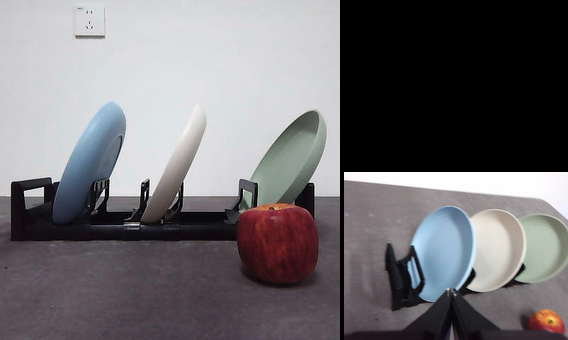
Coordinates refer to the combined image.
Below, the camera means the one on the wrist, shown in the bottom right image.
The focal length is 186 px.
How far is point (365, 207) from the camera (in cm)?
57.8
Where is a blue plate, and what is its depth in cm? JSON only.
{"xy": [445, 252], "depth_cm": 40.4}
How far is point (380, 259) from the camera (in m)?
0.461
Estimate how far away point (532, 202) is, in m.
1.028
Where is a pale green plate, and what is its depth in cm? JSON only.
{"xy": [545, 246], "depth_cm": 50.7}
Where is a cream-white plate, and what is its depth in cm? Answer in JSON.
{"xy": [497, 249], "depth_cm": 44.8}
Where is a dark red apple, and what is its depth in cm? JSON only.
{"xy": [547, 321], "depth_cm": 40.2}
